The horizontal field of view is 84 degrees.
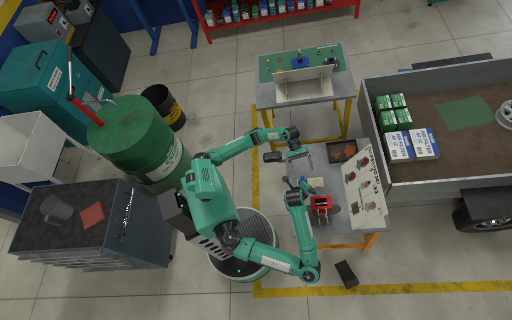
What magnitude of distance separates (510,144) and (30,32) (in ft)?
14.709

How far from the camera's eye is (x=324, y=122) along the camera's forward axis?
9.755 ft

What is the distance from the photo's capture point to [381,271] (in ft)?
7.312

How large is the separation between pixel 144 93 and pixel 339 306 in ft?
8.995

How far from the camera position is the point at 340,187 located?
6.009 ft

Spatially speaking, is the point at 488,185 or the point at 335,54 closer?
the point at 488,185

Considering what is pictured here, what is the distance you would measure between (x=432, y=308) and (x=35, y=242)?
2.732 m

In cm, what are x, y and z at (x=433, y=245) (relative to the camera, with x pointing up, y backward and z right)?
(-67.0, -224.6, 139.0)

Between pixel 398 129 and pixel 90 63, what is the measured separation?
3374 mm

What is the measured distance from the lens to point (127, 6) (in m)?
4.060

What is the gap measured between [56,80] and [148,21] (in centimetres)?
167.8

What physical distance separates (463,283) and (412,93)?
1512 millimetres

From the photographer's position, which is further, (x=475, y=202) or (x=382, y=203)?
(x=475, y=202)

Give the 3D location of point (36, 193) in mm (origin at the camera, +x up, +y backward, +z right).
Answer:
(-235, -2010, -1539)

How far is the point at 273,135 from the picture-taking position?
1617 mm

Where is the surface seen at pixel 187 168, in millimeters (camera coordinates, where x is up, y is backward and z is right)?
(-85, -2856, -682)

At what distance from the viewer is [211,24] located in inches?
145.33

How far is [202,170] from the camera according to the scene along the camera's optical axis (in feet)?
4.279

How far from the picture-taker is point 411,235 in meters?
2.310

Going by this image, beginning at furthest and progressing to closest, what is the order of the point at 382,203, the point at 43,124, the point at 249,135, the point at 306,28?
the point at 306,28, the point at 43,124, the point at 249,135, the point at 382,203

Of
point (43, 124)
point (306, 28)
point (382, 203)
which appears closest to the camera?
point (382, 203)

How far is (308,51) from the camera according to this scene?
2358 millimetres

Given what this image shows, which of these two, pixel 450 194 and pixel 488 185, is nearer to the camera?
pixel 488 185
